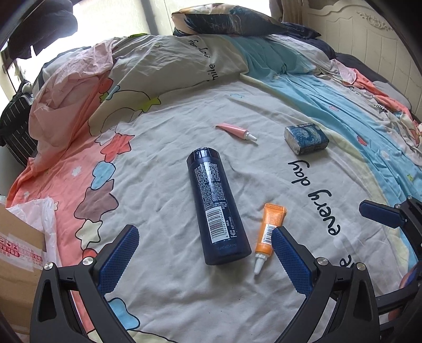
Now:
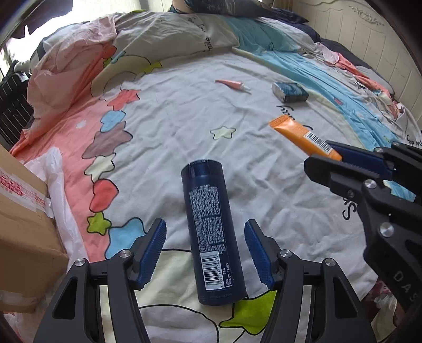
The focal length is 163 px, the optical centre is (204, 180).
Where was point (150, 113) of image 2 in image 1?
[138, 174]
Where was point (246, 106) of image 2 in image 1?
[248, 170]
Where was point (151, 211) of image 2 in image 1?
[132, 297]
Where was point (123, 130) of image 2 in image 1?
[110, 193]
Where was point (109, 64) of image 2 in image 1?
[104, 101]
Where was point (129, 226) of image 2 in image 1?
[114, 303]
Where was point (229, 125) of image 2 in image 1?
hidden
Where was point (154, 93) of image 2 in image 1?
[146, 141]
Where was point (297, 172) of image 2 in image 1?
hidden
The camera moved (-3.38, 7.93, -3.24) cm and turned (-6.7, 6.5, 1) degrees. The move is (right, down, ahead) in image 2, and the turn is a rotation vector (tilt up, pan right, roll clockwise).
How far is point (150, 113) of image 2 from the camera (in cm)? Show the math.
Same point in image 1: (138, 174)
Lens distortion: too large to triangulate
Depth by eye ≈ 24.7 cm
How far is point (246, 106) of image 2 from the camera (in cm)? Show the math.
Same point in image 1: (248, 170)
Lens distortion: too large to triangulate
Depth by eye ≈ 23.6 cm
